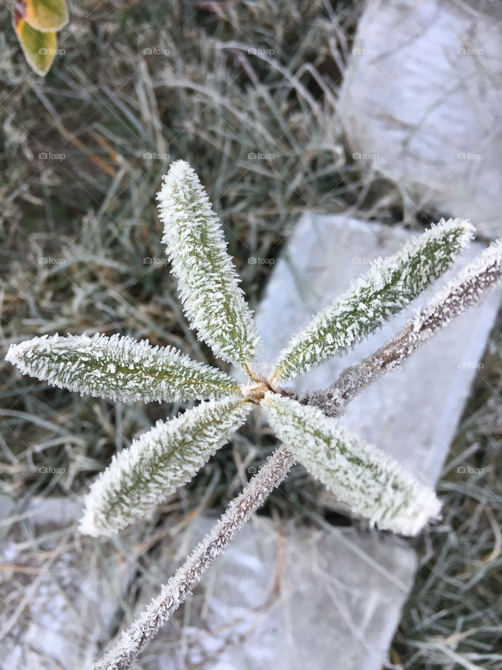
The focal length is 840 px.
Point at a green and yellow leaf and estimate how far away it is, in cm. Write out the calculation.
Position in the image: (36, 45)
Opposite edges: (16, 12), (49, 69)
Span in pixels = √((49 − 16)² + (69 − 12)²) = 66 px
Actual span ≈ 2.0 cm
Depth = focal length × actual span ÷ span in pixels = 840 × 2.0 ÷ 66 = 25.5 cm
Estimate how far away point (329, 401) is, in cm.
18.0
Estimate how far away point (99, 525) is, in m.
0.165
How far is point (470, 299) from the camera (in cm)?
17.3
